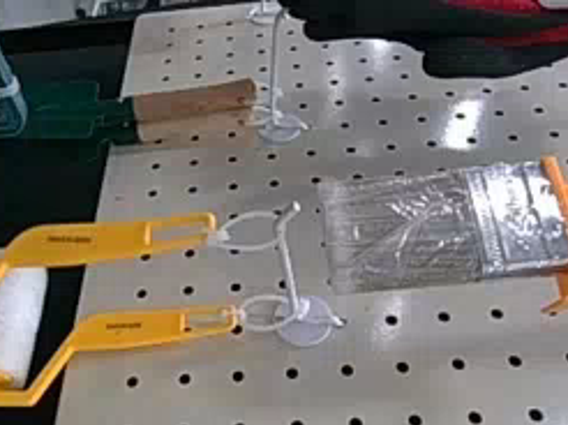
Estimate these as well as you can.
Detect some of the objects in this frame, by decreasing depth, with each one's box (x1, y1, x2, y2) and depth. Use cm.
1. white plastic hook: [259, 9, 307, 143], 38.8 cm
2. wooden handle green trowel: [21, 79, 256, 146], 37.1 cm
3. white plastic hook: [208, 201, 344, 346], 28.2 cm

